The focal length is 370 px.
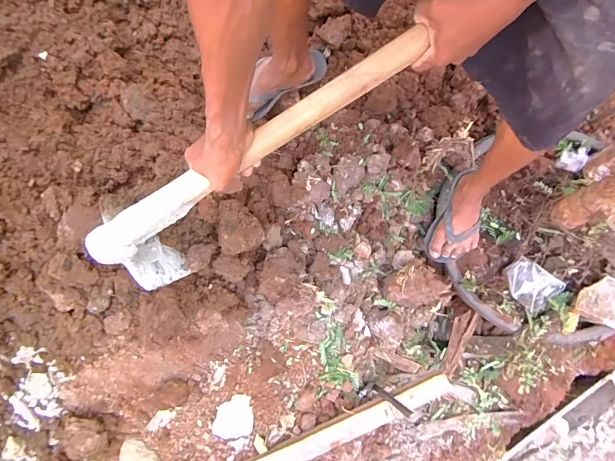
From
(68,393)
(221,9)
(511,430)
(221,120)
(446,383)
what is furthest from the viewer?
(511,430)

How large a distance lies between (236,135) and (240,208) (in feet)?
0.761

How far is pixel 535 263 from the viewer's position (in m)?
0.856

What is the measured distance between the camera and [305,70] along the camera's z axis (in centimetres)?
78.8

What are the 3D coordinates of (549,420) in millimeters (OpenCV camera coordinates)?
(756, 594, 1145)

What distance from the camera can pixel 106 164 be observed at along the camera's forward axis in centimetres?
67.4

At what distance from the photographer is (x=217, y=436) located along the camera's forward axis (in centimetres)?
76.7

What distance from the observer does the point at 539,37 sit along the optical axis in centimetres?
46.0

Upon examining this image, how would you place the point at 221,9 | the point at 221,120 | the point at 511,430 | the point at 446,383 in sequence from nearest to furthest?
the point at 221,9, the point at 221,120, the point at 446,383, the point at 511,430

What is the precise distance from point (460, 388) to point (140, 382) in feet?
2.762

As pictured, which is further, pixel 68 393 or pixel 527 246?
pixel 527 246

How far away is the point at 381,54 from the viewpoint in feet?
1.399

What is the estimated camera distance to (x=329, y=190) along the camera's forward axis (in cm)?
82.9

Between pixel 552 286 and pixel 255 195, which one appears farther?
pixel 552 286

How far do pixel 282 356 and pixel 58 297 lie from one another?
1.511ft

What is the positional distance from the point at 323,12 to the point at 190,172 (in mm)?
623

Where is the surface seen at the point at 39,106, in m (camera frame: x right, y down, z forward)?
(-0.495, -0.229, 0.676)

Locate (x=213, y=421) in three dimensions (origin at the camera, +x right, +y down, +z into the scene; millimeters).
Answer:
(-198, 403, 774)

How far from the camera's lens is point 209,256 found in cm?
65.0

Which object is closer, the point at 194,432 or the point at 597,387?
the point at 194,432

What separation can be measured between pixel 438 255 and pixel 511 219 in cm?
20.2

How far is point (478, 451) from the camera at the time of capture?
1.021 meters

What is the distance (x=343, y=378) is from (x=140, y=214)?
1.879ft
